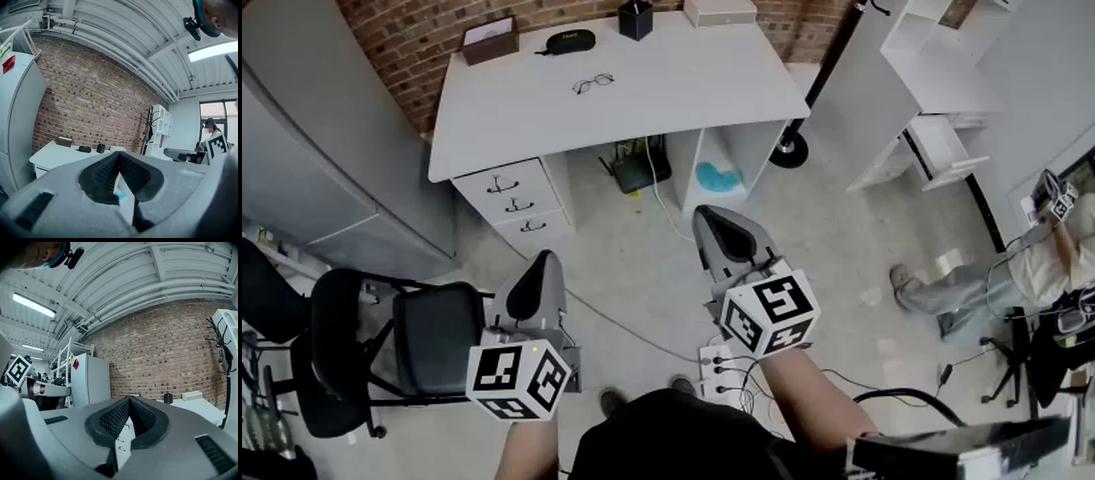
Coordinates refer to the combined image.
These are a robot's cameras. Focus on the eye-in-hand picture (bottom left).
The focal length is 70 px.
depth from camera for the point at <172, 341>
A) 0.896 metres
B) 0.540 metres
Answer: A
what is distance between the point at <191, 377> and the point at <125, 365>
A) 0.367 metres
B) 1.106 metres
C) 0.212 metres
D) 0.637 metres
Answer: B
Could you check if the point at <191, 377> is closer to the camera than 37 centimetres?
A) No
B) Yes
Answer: A
